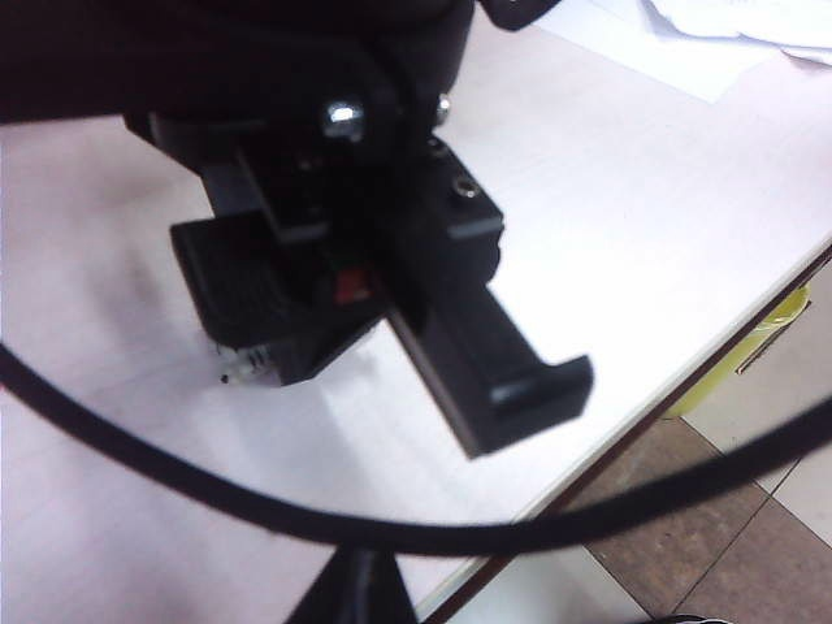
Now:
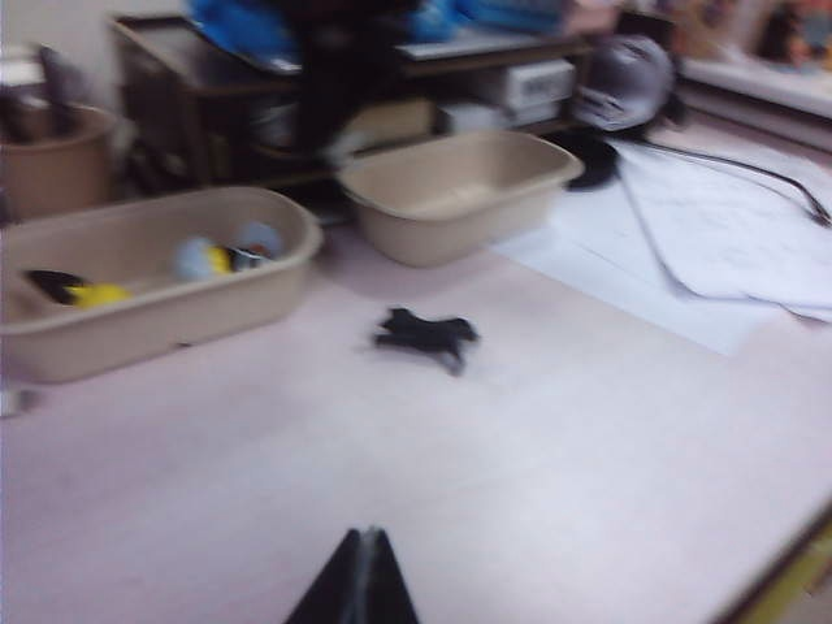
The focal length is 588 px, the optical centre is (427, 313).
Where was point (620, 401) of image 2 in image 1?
[586, 154]
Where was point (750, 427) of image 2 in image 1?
[733, 179]
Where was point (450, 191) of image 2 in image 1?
out of view
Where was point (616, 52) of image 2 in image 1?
out of view
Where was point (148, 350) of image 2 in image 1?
out of view
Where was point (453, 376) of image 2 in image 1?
hidden
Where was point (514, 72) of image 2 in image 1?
out of view
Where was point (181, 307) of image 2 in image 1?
out of view
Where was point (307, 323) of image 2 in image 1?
hidden
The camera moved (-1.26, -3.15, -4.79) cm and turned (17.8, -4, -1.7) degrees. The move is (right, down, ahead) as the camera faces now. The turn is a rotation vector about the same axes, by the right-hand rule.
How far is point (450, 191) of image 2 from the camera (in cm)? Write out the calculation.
In image 1: out of view, so can't triangulate
Depth by eye ≈ 50.6 cm
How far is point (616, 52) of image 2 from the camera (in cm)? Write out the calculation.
In image 1: out of view, so can't triangulate
Depth by eye ≈ 54.1 cm
